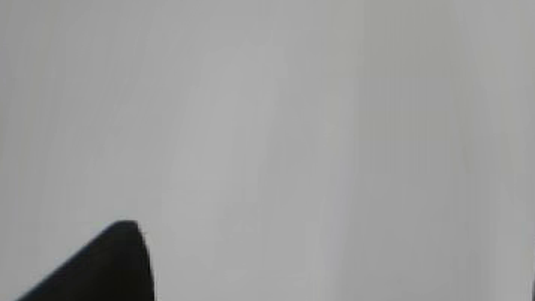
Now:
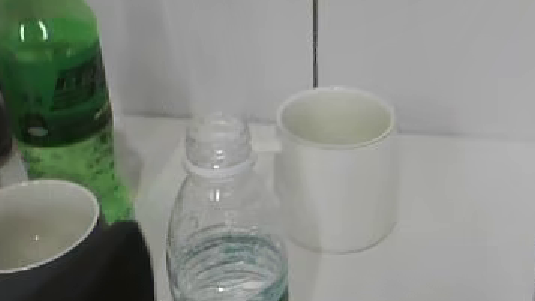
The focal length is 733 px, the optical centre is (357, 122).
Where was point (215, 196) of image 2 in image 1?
out of view
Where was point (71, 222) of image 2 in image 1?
out of view
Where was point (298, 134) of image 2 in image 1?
out of view
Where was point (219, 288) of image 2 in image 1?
out of view
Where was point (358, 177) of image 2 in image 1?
out of view
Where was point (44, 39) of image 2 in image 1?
out of view
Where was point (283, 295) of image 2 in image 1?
out of view
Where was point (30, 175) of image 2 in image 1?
out of view
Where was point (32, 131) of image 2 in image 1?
out of view
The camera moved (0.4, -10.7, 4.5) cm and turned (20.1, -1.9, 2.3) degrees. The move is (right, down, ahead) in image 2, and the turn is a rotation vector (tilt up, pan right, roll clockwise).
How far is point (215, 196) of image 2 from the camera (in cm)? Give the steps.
In image 1: out of view, so can't triangulate
Estimated depth ≈ 32.1 cm
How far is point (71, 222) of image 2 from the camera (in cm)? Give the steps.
In image 1: out of view, so can't triangulate
Estimated depth ≈ 42.2 cm
